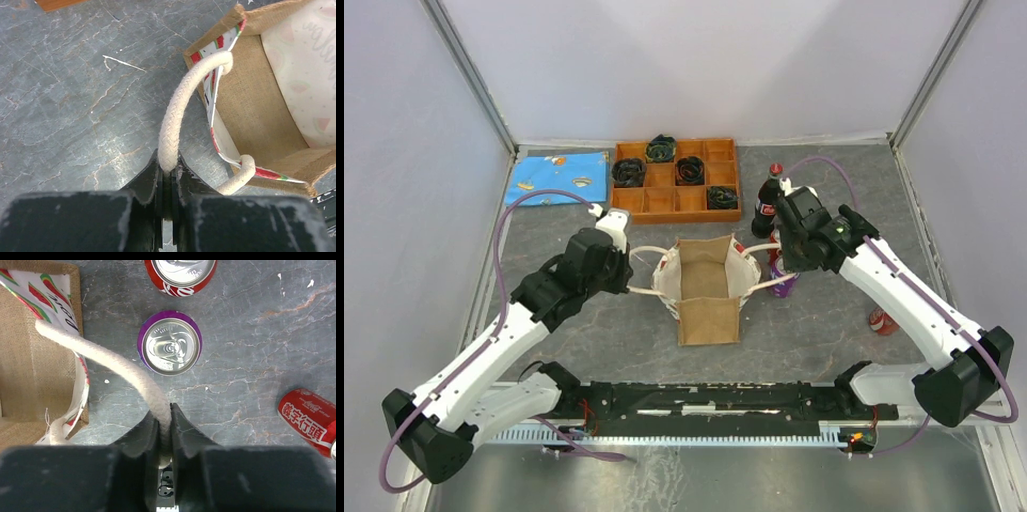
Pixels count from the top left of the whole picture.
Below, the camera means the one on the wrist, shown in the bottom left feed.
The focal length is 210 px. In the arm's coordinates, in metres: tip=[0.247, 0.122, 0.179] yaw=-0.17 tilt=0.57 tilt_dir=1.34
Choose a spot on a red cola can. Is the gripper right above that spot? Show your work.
Red cola can: at (180, 274)
Going straight down, the gripper lands at: (165, 409)
Gap right in the image ~ 0.016 m
Gap up in the image ~ 0.097 m
Image right, in the arm's axes = (cos(yaw), sin(yaw)) = (cos(-0.17), sin(-0.17)) = (0.986, -0.169)
Image up, in the arm's axes = (-sin(yaw), cos(yaw)) = (0.169, 0.986)
Move = gap right * image right + gap up * image up = 0.016 * (0.986, -0.169) + 0.097 * (0.169, 0.986) = (0.032, 0.093) m
Goal = tip + move = (0.247, 0.122) + (0.032, 0.093) = (0.279, 0.215) m
Length of the move = sqrt(0.032**2 + 0.093**2) = 0.098 m
Lined up (within 0.02 m)? 0.098 >= 0.02, so no
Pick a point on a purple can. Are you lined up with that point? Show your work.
Purple can: at (169, 342)
Going straight down, the gripper lands at: (165, 409)
Gap right in the image ~ 0.006 m
Gap up in the image ~ 0.042 m
Image right, in the arm's axes = (cos(yaw), sin(yaw)) = (cos(-0.17), sin(-0.17)) = (0.986, -0.169)
Image up, in the arm's axes = (-sin(yaw), cos(yaw)) = (0.169, 0.986)
Move = gap right * image right + gap up * image up = 0.006 * (0.986, -0.169) + 0.042 * (0.169, 0.986) = (0.013, 0.040) m
Goal = tip + move = (0.247, 0.122) + (0.013, 0.040) = (0.260, 0.162) m
Length of the move = sqrt(0.013**2 + 0.040**2) = 0.042 m
Lined up (within 0.02 m)? 0.042 >= 0.02, so no
